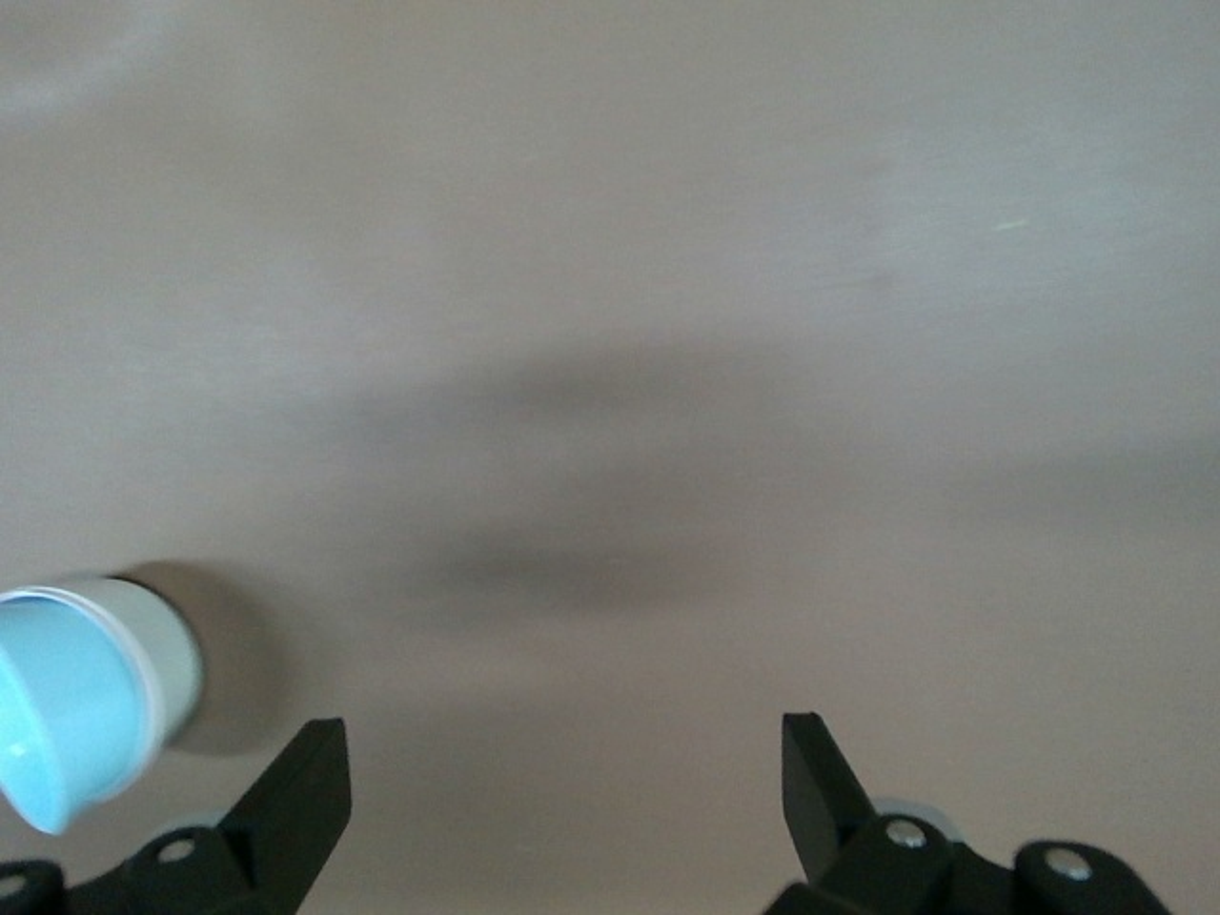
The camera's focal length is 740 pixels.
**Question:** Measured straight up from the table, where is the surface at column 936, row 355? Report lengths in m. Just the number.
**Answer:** 0.000

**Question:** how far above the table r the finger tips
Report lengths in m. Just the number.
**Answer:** 0.203

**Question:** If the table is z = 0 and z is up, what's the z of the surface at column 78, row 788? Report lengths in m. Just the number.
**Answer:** 0.102

